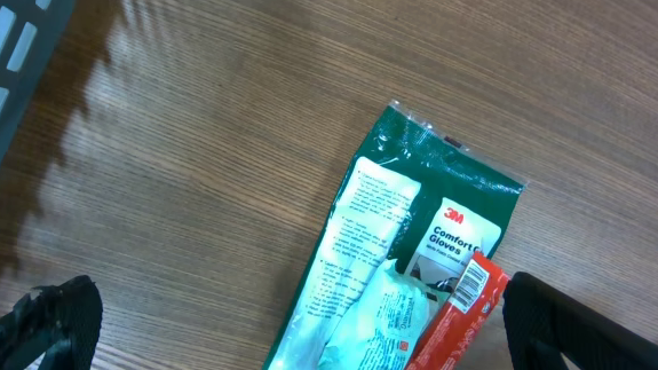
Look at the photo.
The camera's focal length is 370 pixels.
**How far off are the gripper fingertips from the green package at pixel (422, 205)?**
19.5 cm.

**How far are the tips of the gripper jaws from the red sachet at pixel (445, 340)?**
18.4 cm.

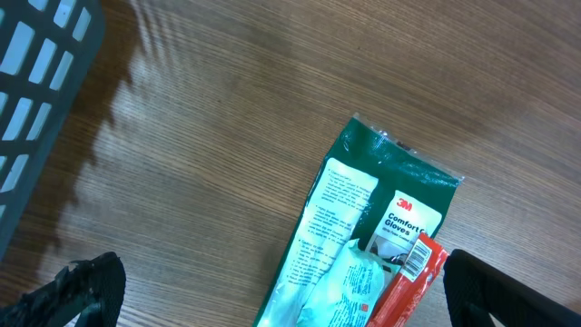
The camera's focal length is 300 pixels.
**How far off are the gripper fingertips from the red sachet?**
18.5 cm.

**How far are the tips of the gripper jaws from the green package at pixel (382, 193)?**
19.6 cm.

